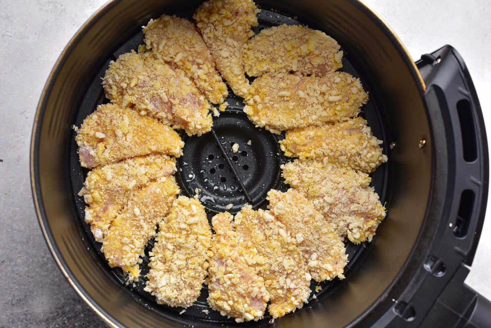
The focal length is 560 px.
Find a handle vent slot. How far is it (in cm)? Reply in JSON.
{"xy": [467, 130], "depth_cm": 30.8}
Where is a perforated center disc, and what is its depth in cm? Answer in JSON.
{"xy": [229, 165], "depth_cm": 36.8}
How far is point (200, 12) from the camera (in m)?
0.353
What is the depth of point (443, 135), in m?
0.298
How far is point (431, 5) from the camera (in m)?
0.379
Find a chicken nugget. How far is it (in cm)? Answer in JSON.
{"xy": [303, 100], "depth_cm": 35.6}
